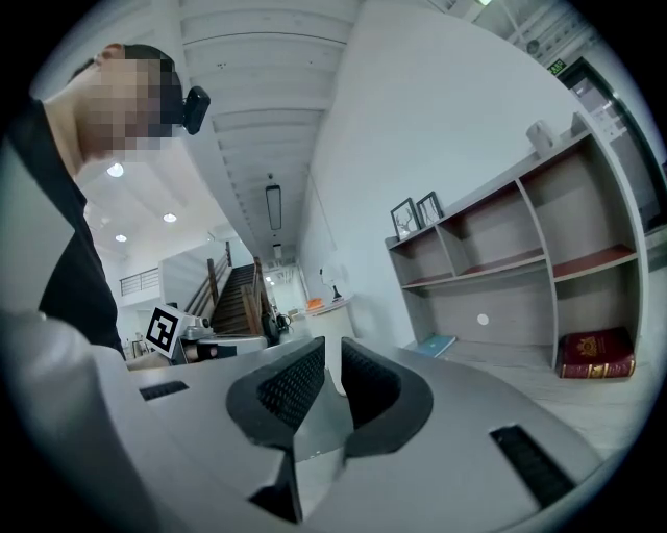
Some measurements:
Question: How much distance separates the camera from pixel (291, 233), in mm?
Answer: 3882 mm.

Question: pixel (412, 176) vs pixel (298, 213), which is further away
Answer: Pixel (298, 213).

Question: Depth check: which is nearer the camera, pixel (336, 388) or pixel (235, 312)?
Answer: Pixel (336, 388).

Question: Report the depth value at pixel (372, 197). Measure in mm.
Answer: 999 mm.

